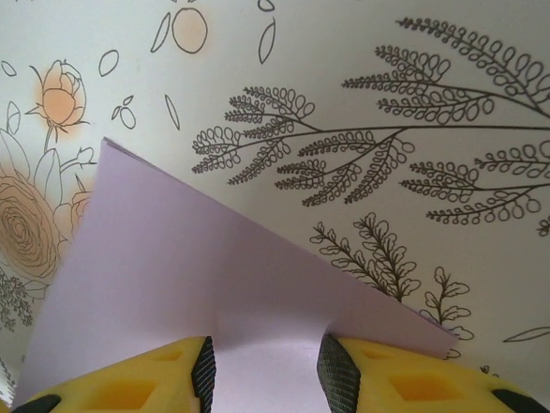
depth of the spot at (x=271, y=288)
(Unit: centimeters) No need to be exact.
about 9 centimetres
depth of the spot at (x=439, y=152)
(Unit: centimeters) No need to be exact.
about 7 centimetres
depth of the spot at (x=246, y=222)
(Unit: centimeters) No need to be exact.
about 9 centimetres
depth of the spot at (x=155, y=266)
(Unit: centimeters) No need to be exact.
about 11 centimetres
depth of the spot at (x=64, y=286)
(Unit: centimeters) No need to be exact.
about 13 centimetres
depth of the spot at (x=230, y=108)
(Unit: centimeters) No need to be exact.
about 8 centimetres
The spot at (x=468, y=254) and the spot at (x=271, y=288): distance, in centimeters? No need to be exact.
about 5 centimetres
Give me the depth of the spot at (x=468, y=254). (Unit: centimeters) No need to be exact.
about 7 centimetres
